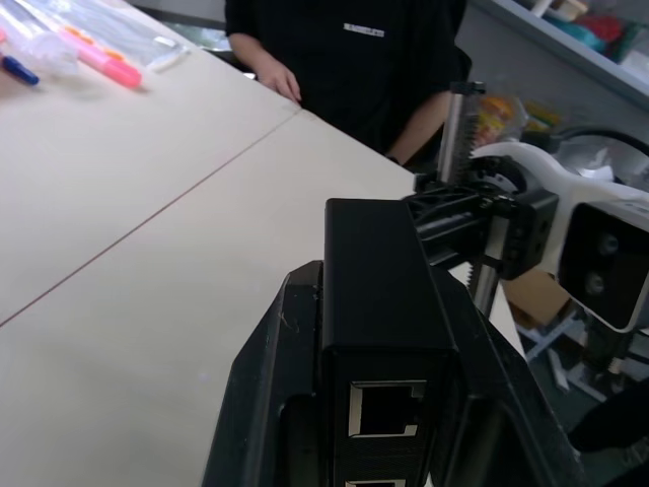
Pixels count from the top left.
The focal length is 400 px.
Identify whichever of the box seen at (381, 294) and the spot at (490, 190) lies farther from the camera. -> The spot at (490, 190) is the farther one.
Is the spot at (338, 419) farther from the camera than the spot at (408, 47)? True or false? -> False.
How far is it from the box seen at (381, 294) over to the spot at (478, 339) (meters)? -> About 0.018 meters, straight-line.
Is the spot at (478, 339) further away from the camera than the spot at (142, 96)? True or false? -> False.
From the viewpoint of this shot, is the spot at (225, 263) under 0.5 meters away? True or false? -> True.
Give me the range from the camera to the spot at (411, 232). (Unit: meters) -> I'd say 0.081 meters.
